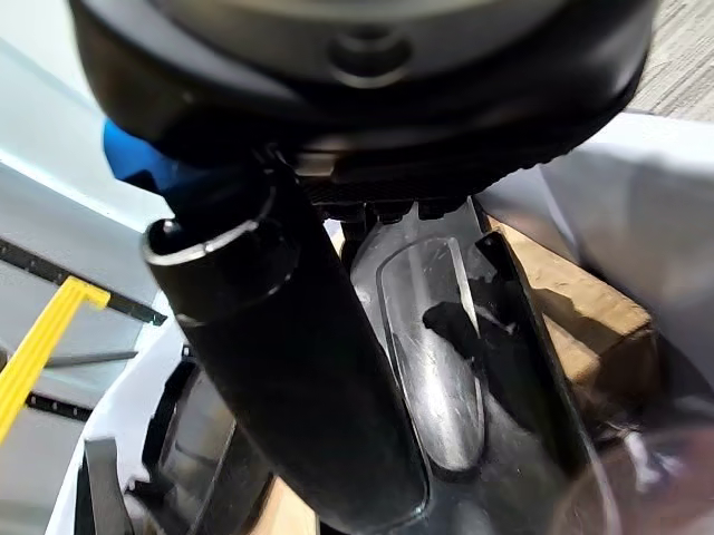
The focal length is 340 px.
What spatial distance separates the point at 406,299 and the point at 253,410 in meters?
0.184

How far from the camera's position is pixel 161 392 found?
447mm

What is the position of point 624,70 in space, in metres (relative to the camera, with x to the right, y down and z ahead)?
(0.039, -0.030, 0.049)

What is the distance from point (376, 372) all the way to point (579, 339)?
0.145 m

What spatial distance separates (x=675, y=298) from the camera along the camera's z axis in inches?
6.20

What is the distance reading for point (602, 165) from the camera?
0.456ft

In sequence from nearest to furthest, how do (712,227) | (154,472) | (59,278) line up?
(712,227), (154,472), (59,278)

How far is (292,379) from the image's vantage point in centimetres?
7.2

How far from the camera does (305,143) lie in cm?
5.7

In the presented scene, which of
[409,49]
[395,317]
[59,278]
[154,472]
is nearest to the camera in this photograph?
[409,49]

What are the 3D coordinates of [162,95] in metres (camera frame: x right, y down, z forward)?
(-0.027, -0.026, 0.048)

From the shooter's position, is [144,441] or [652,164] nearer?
[652,164]

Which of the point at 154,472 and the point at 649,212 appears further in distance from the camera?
the point at 154,472

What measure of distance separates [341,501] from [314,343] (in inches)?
2.17

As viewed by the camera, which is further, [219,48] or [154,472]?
[154,472]

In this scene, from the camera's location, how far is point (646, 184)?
129mm

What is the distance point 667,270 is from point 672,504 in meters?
0.104

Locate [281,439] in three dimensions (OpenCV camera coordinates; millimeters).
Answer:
(-17, 39, 81)

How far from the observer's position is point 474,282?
0.224 meters

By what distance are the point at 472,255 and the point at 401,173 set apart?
187 millimetres

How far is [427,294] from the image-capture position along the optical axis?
0.788 ft

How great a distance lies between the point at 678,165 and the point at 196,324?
6.17 inches

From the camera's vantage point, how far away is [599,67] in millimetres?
47
